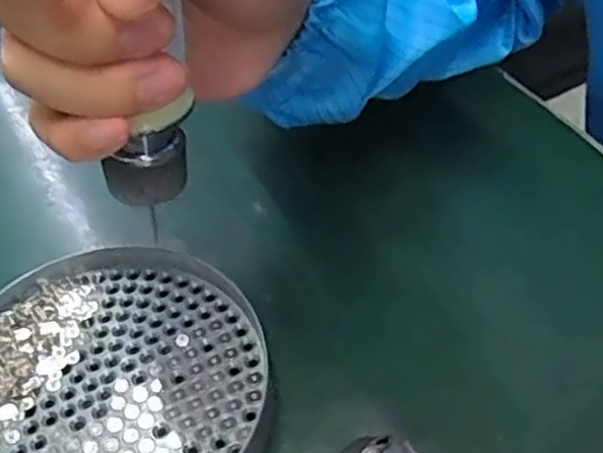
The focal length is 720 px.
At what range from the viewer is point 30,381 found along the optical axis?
0.247m

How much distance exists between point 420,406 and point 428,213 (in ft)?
0.286

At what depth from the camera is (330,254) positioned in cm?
29.7

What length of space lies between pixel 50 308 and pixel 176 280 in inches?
1.88

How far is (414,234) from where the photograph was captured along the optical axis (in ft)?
0.977

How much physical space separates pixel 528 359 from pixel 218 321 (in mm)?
111

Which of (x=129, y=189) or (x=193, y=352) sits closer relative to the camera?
(x=129, y=189)

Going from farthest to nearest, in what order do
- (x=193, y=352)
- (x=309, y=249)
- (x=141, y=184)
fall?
(x=309, y=249) → (x=193, y=352) → (x=141, y=184)

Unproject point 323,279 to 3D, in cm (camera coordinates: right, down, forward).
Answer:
(0.8, 2.1, 28.6)

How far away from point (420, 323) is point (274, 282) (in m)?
0.058

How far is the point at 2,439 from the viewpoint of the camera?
0.234 meters

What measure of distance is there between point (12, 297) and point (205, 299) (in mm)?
72

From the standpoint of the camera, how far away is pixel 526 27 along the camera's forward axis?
1.171ft

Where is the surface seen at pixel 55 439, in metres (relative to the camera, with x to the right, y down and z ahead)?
(-0.081, 0.070, 0.234)

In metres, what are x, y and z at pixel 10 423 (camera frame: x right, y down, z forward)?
(-0.098, 0.066, 0.237)

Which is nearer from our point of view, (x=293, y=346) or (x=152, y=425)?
(x=152, y=425)

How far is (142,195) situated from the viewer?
22.4 cm

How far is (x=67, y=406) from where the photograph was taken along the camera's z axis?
242 millimetres

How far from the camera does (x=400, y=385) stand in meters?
0.252

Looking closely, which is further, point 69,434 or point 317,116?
point 317,116

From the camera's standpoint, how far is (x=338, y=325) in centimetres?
27.0

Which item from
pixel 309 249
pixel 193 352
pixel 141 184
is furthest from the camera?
pixel 309 249

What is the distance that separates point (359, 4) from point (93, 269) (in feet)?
0.460
